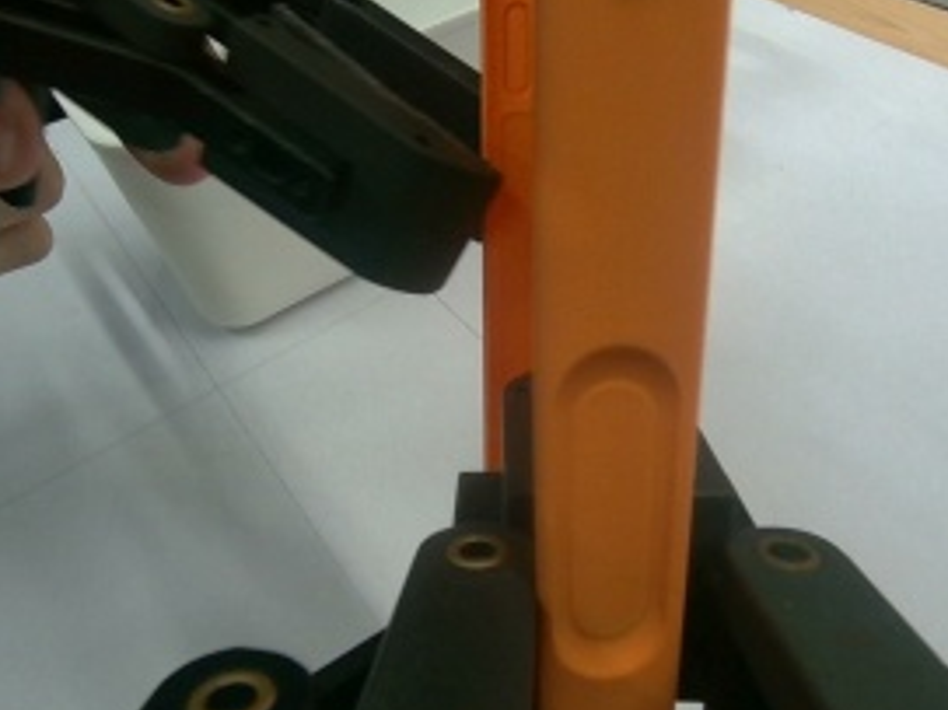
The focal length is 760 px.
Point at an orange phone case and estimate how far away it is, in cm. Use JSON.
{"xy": [631, 33], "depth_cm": 5.1}
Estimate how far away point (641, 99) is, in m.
0.053
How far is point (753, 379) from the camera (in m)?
0.274
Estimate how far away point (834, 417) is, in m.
0.261
